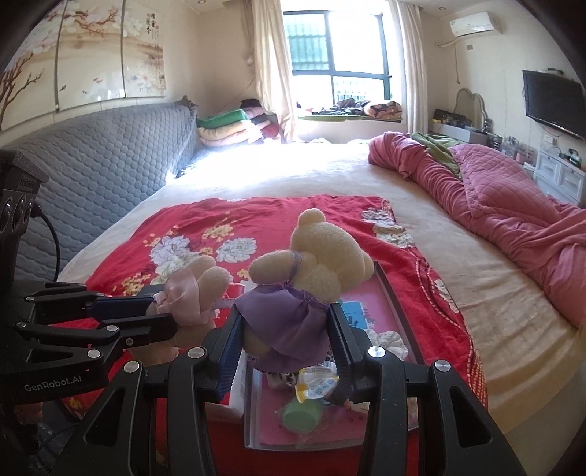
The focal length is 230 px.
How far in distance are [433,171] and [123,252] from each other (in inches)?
44.03

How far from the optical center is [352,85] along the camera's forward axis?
9.107 feet

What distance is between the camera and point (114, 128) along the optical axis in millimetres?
785

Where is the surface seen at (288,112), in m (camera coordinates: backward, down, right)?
(-2.302, -1.619, -0.006)

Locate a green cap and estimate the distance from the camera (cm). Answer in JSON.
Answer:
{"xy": [300, 416], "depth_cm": 19.2}

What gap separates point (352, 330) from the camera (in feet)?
0.313

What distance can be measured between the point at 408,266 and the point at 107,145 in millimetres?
1311

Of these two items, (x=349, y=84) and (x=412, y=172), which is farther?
(x=349, y=84)

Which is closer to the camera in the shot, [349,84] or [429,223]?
[429,223]

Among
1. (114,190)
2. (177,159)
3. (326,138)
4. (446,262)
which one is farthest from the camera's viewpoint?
(326,138)

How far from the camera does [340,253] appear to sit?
0.434 ft

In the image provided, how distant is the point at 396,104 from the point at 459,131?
96.1cm

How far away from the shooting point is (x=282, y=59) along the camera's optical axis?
1943 millimetres

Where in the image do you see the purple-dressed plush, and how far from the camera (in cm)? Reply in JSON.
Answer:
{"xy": [315, 256], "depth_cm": 13.0}

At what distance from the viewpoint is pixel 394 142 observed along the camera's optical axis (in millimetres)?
915

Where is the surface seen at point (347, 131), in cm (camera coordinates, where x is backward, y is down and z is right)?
(-258.4, -155.3, 76.0)

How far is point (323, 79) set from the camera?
9.002ft

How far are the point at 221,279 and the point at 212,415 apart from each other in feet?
0.603

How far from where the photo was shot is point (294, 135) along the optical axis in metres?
2.441
